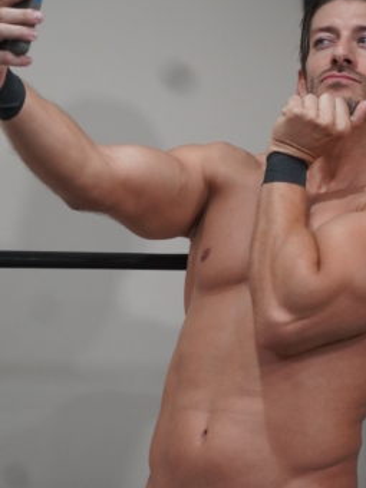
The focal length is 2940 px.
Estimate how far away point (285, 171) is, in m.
4.058
